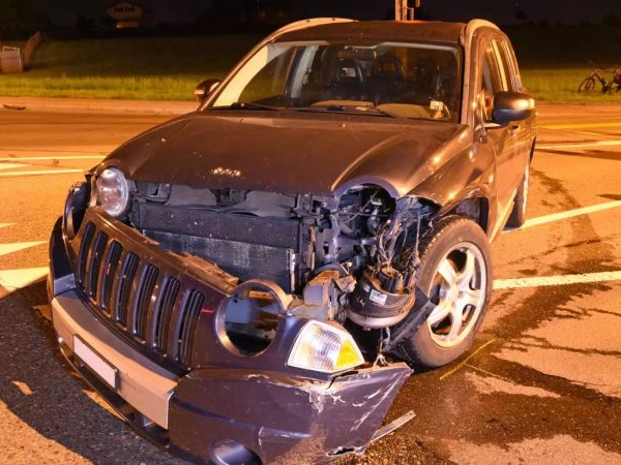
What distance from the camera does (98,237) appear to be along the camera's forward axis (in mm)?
3854

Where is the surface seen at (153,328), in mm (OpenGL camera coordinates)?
(-639, -391, -3399)

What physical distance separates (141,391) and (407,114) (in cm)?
258

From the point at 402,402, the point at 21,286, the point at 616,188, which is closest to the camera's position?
the point at 402,402

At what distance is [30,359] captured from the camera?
463 cm

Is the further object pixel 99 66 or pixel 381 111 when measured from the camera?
pixel 99 66

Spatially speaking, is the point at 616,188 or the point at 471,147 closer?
the point at 471,147

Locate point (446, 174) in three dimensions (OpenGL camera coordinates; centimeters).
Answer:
(69, 30, -420)

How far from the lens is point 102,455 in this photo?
360 centimetres

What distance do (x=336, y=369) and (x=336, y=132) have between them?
5.42ft

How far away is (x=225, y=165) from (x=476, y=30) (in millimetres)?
2705

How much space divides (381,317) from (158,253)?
1.00 m

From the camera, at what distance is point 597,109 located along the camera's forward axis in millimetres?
22665

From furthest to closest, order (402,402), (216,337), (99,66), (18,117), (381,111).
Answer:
1. (99,66)
2. (18,117)
3. (381,111)
4. (402,402)
5. (216,337)

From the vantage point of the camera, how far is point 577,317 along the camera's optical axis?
5.45 meters

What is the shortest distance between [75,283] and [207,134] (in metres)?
1.05

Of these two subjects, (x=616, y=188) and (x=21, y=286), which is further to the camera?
(x=616, y=188)

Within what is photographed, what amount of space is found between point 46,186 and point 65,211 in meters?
5.94

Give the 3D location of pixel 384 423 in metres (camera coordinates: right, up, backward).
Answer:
(0.35, -0.90, -3.87)

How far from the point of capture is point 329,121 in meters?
4.75

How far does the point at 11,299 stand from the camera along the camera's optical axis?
570cm

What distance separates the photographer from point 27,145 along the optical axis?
14479mm

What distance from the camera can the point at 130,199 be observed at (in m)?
4.12
